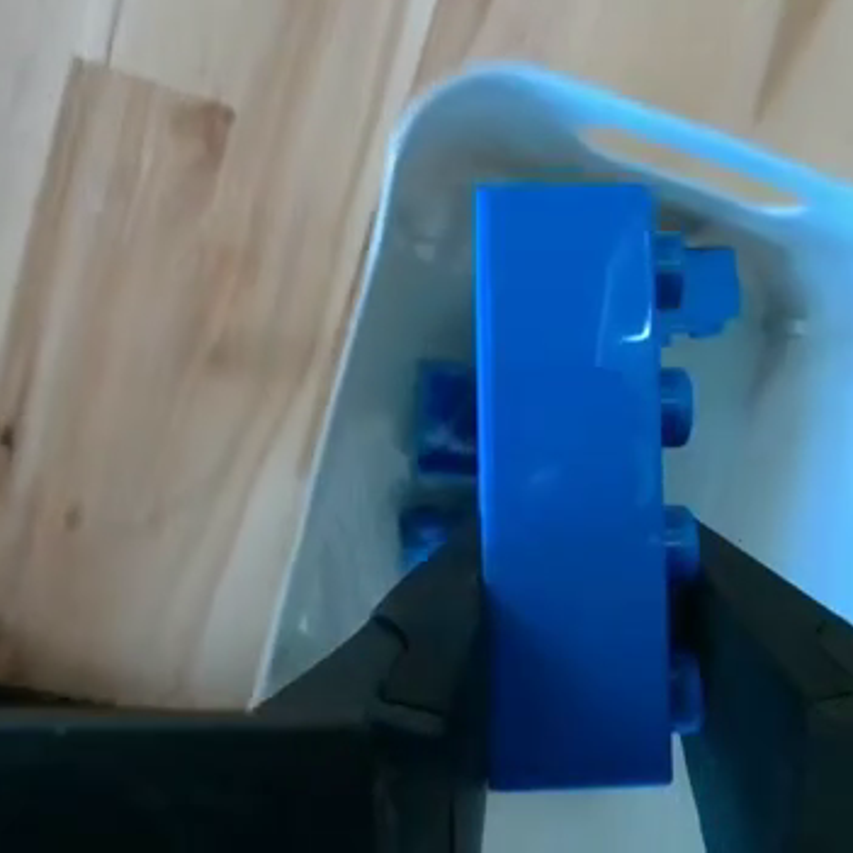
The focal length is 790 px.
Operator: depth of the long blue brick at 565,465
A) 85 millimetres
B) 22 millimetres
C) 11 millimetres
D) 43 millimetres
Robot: A) 85 millimetres
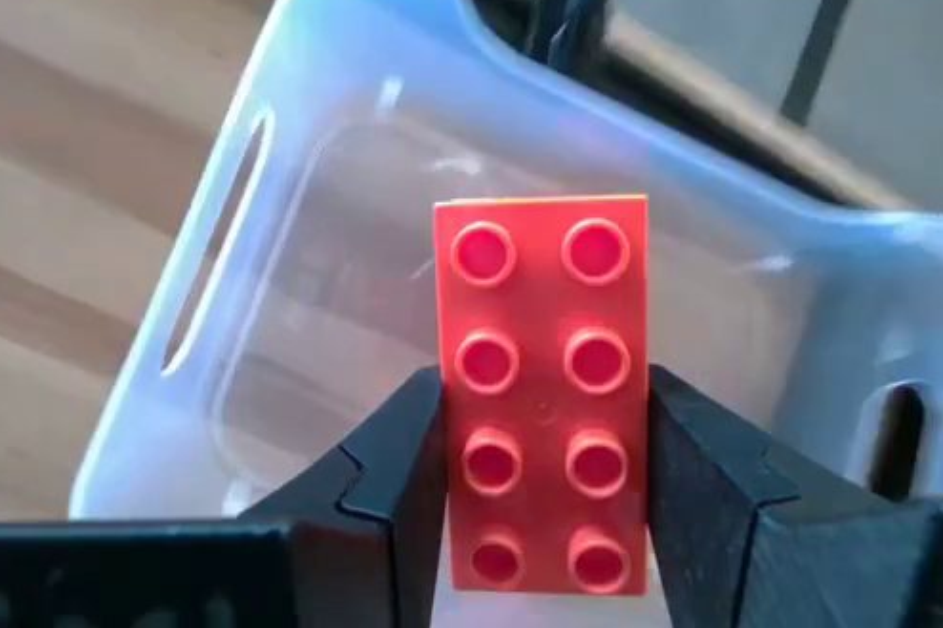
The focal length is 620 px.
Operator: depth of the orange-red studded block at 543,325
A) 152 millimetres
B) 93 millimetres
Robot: B) 93 millimetres
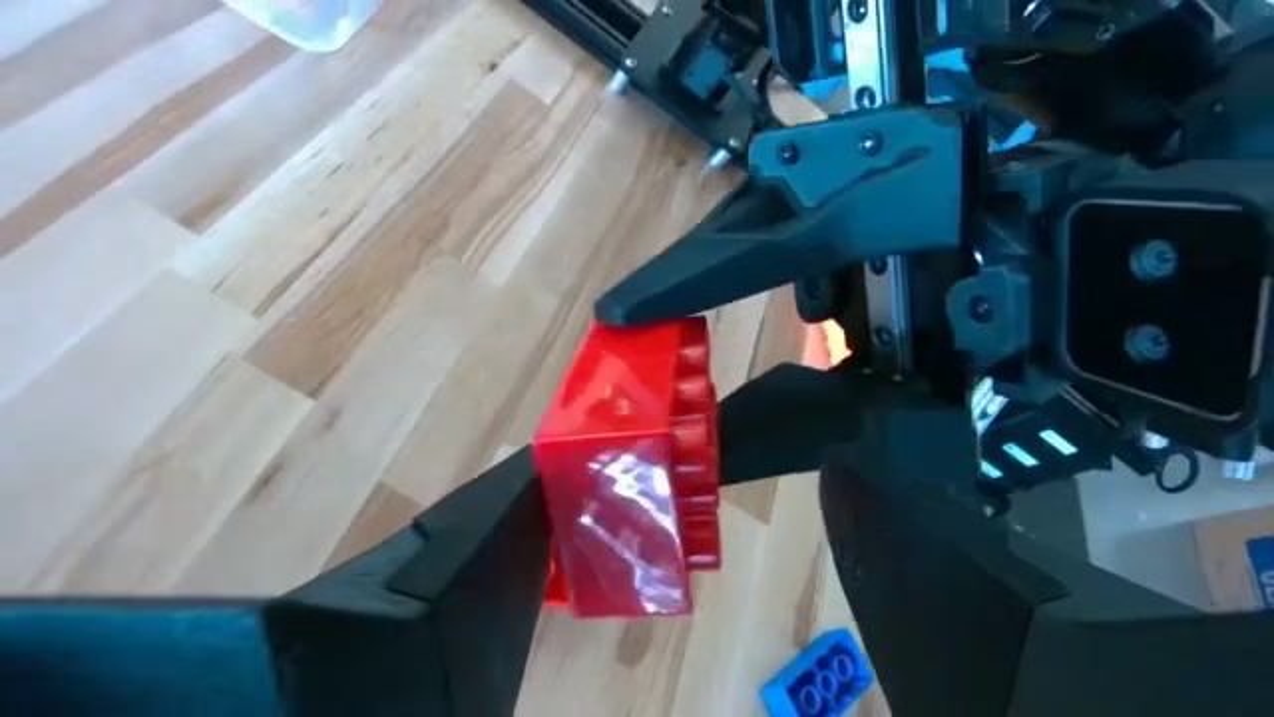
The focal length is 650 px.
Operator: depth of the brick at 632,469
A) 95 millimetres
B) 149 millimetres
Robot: A) 95 millimetres
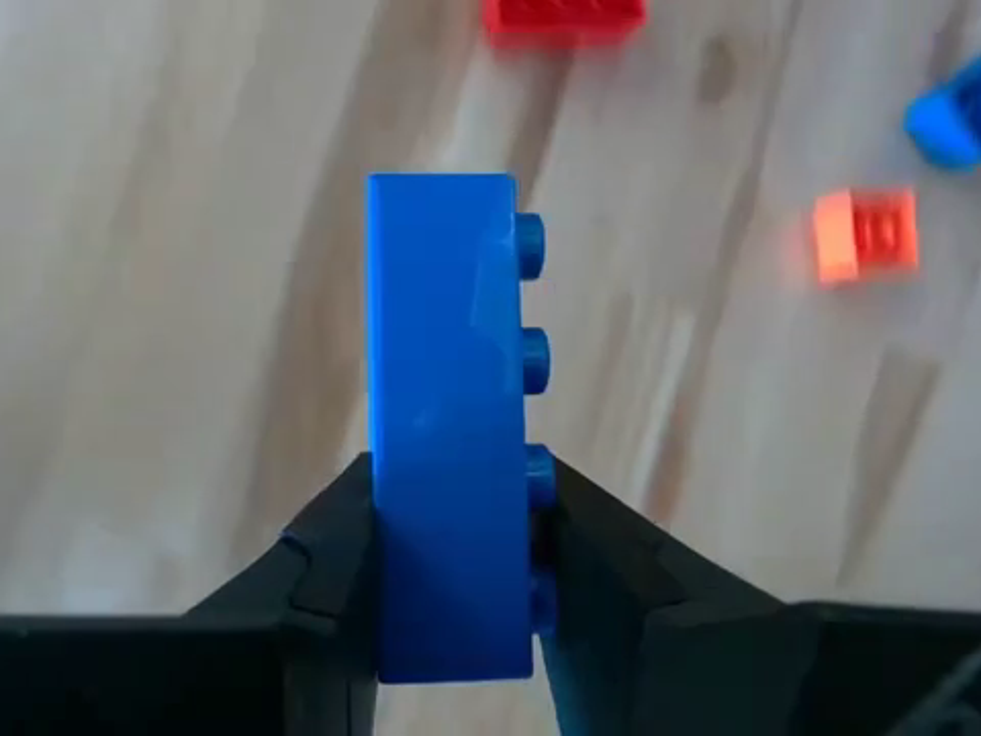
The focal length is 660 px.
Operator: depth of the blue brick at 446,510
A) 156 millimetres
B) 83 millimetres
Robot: B) 83 millimetres
